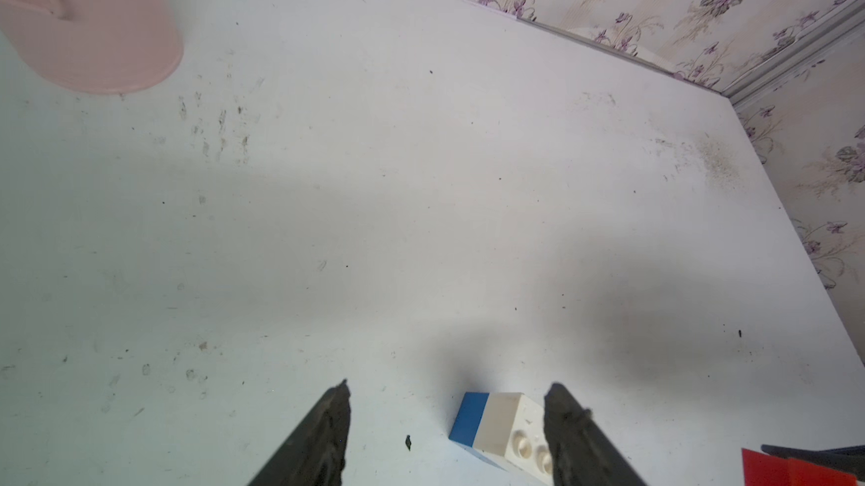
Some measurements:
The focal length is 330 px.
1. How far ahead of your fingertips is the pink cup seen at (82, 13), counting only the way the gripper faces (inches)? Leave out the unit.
6.2
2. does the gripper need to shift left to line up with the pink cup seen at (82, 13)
Yes
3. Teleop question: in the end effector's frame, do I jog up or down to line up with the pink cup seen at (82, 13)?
up
